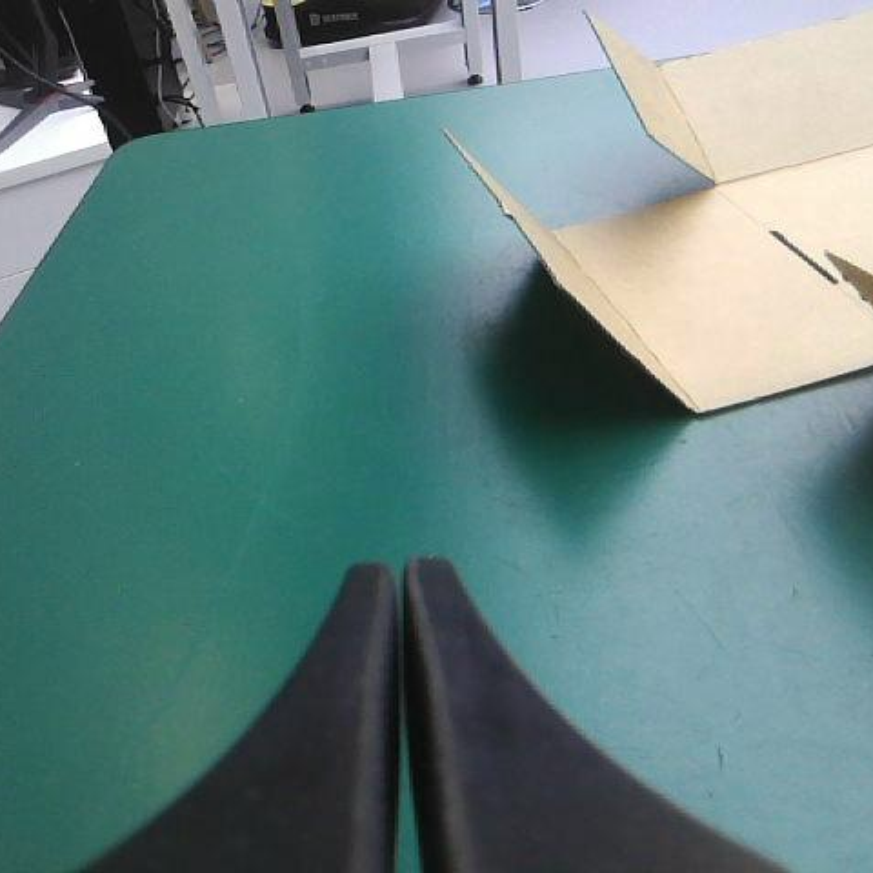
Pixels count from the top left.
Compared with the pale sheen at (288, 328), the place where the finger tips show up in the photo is lower.
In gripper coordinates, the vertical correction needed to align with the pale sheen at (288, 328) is 6.7 cm down.
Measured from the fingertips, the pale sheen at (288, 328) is 37.2 cm away.
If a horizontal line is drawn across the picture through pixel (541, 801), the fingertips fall above it.
